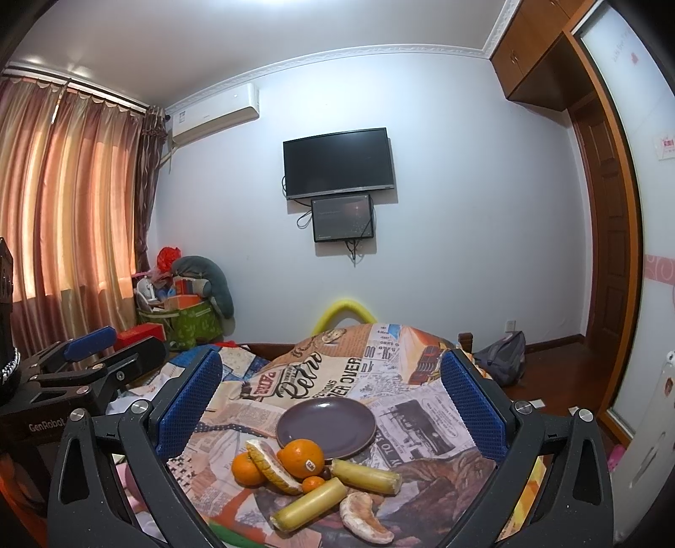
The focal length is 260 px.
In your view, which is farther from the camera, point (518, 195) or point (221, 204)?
point (221, 204)

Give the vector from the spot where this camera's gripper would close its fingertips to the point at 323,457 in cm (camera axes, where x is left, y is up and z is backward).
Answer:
(1.1, -24.1, -21.0)

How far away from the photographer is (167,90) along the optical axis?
154.7cm

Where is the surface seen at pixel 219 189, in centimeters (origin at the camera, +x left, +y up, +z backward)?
(87.8, 71.9, -186.6)

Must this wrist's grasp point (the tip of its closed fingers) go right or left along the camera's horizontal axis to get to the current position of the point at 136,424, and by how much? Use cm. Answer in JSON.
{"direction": "left", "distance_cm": 6.5}

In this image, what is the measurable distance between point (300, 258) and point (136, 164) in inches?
67.88

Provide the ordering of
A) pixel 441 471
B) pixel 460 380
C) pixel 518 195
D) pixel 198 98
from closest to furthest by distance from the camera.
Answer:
pixel 460 380
pixel 441 471
pixel 518 195
pixel 198 98

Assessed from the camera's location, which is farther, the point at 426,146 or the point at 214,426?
the point at 426,146

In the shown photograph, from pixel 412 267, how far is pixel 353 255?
0.408 meters

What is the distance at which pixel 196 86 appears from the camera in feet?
5.368

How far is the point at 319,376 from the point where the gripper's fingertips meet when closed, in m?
0.666

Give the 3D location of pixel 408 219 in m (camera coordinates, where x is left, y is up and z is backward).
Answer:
(-0.520, 0.399, -1.645)

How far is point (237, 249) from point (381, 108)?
4.922ft

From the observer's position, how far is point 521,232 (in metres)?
1.496

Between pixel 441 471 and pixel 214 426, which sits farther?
pixel 214 426

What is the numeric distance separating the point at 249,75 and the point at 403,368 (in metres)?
2.404

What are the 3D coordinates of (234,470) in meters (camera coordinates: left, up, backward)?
(0.148, -0.296, -0.306)

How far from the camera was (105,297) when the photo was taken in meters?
1.359

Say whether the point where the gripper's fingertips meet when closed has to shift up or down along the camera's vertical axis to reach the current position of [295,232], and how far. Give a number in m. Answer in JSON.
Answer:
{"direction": "up", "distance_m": 0.367}

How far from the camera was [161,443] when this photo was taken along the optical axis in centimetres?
6.2

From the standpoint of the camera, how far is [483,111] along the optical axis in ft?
4.612

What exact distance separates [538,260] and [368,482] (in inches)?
77.92

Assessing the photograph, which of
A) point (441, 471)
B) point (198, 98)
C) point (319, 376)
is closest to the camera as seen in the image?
point (441, 471)

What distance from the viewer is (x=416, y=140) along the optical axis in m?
1.551

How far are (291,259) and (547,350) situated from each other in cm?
221.6

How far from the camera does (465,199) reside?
155.1cm

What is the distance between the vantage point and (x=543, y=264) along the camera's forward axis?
1.491m
